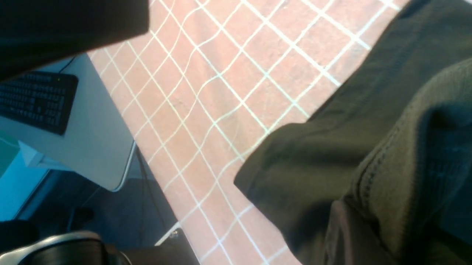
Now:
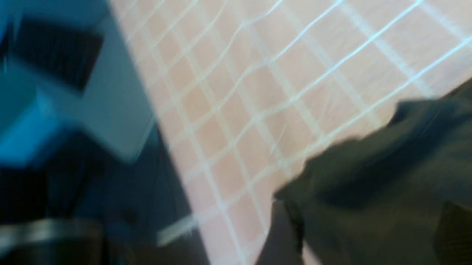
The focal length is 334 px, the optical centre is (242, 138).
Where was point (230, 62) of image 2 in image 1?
[189, 81]
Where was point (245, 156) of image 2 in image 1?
[210, 155]
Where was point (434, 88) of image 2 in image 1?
[339, 76]
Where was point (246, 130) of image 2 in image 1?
[208, 134]
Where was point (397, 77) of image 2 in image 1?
[312, 72]
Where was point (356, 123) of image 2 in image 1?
[289, 113]
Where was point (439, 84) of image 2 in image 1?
[343, 73]
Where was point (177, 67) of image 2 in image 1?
[147, 92]
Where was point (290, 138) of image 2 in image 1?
[243, 134]
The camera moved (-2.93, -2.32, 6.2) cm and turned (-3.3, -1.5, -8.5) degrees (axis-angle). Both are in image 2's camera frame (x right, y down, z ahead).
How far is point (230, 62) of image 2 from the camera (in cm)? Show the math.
Same point in image 1: (189, 81)
Lens distortion: small
Corrected for the turn = (189, 81) rotated by (3.3, 1.5, 8.5) degrees = (208, 55)
Shift in x = 208 - 230 = -22 px
Pixels from centre = 208 - 242 = -34 px
Depth = (focal length · move right - pixels from centre · move ahead) / shift = (334 · (-2.93) - (-34) · 6.2) / (-22) = (-978.62 - (-210.8)) / (-22) = -767.82 / (-22) = 34.9 cm
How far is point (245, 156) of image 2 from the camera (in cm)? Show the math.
Same point in image 1: (210, 155)
Lens distortion: small
Corrected for the turn = (210, 155) rotated by (3.3, 1.5, 8.5) degrees = (218, 132)
Shift in x = 218 - 245 = -27 px
Pixels from centre = 218 - 242 = -24 px
Depth = (focal length · move right - pixels from centre · move ahead) / shift = (334 · (-2.93) - (-24) · 6.2) / (-27) = (-978.62 - (-148.8)) / (-27) = -829.82 / (-27) = 30.7 cm
